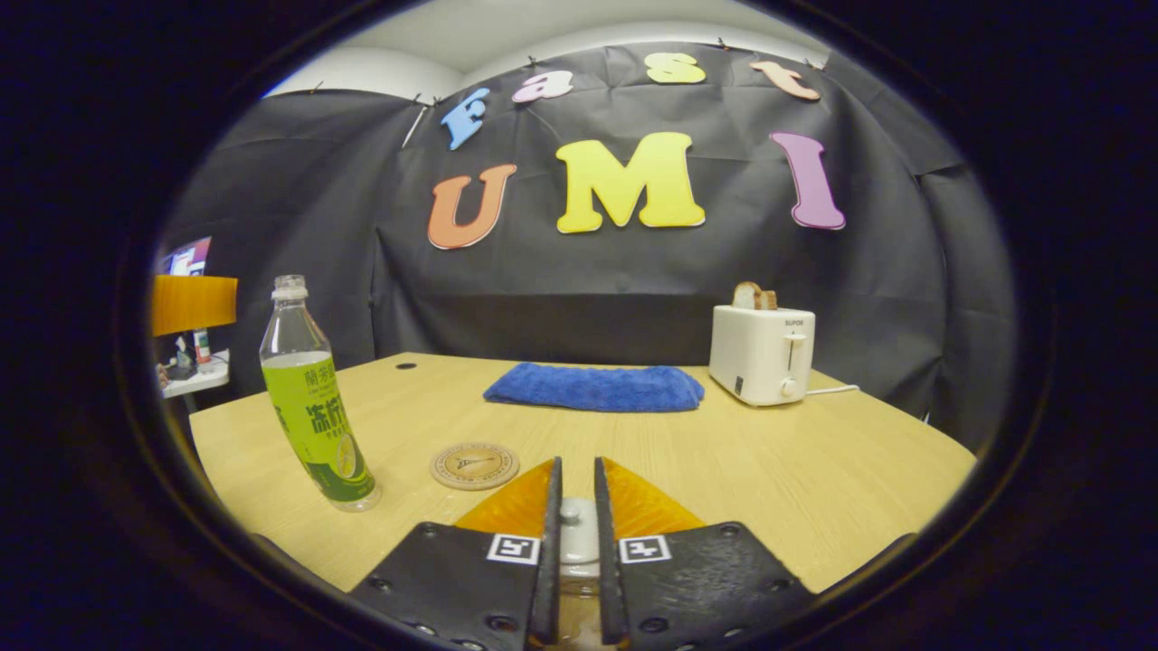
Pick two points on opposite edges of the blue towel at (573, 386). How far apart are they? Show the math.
True size ≈ 37.2 cm
Edges: (492, 385), (704, 390)
Size in pixels = √((704 − 492)² + (390 − 385)²) = 212 px
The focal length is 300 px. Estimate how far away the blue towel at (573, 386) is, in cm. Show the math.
Depth = focal length × true size ÷ size in pixels = 300 × 37.2 ÷ 212 = 52.6 cm
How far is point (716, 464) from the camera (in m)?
0.272
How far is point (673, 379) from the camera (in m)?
0.522
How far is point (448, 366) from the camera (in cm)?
70.8
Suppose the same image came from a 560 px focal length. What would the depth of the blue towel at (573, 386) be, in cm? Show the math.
Depth = focal length × true size ÷ size in pixels = 560 × 37.2 ÷ 212 = 98.3 cm
